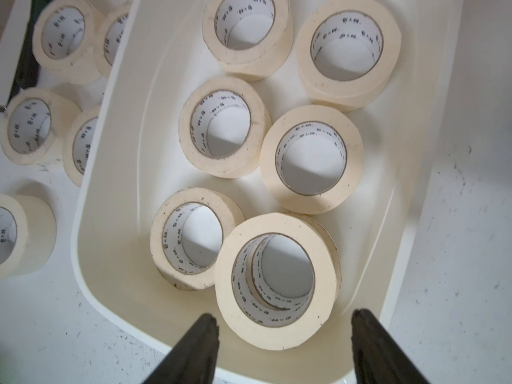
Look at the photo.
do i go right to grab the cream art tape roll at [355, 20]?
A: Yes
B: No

A

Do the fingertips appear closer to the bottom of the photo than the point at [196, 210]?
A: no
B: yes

B

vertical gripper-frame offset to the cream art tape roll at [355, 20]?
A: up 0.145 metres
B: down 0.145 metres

A

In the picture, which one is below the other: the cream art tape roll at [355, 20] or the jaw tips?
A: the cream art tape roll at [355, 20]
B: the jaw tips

B

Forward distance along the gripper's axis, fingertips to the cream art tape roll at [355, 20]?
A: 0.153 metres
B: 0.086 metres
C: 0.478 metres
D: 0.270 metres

D

